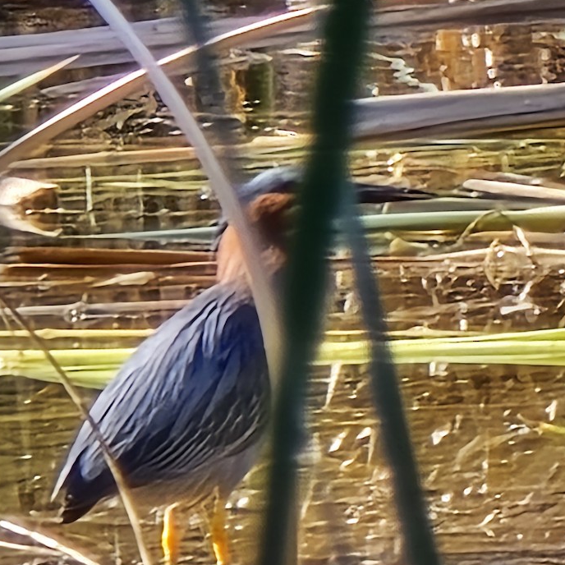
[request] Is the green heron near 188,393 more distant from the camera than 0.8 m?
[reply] yep
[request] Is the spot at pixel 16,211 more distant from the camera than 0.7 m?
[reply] yep
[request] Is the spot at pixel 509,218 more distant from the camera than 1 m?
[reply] yep
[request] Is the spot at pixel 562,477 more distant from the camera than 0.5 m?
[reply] yep
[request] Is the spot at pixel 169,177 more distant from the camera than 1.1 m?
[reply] yep
